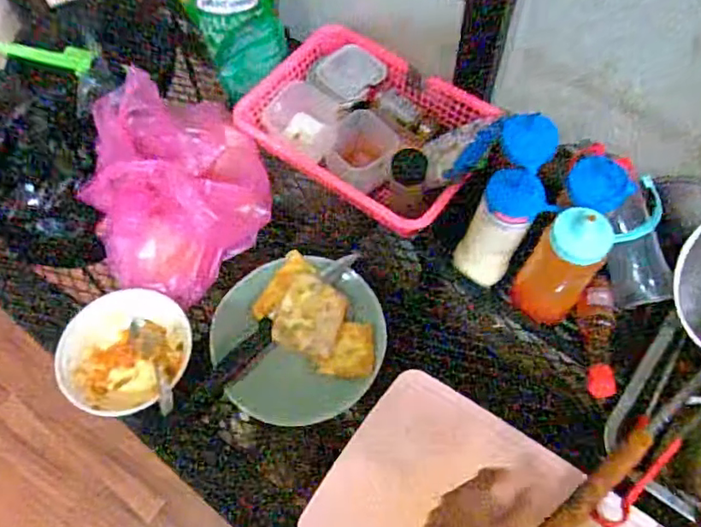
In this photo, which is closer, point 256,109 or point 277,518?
point 277,518

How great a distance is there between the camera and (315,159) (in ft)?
2.506

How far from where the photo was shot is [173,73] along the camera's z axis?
88.2cm

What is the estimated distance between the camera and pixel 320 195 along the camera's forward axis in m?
0.756

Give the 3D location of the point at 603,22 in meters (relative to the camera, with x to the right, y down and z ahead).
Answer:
(0.277, -0.264, 0.627)

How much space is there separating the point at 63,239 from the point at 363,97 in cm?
43.8

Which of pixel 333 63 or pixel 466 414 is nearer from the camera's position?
pixel 466 414

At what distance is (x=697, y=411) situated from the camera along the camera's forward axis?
0.591 meters

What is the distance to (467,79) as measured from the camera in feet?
2.476

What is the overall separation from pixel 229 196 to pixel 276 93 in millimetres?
191

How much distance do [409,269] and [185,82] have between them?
0.471m

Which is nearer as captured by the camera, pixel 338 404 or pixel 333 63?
pixel 338 404

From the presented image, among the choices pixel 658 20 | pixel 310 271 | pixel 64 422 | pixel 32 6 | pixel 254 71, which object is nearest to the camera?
pixel 658 20

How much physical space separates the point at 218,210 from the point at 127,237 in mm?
111

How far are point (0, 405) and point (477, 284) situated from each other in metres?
1.372

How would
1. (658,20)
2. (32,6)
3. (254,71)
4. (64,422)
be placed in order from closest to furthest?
(658,20), (254,71), (64,422), (32,6)

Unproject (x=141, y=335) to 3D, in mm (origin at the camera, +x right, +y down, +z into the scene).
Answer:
(-256, 89, 700)

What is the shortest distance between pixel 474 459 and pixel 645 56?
0.480 meters

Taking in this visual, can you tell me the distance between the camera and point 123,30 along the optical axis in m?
0.869

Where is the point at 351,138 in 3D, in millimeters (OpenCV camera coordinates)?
(2, -168, 765)

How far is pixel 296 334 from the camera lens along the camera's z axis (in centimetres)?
66.7

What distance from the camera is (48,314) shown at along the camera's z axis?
73.4cm

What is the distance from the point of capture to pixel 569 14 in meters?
0.643
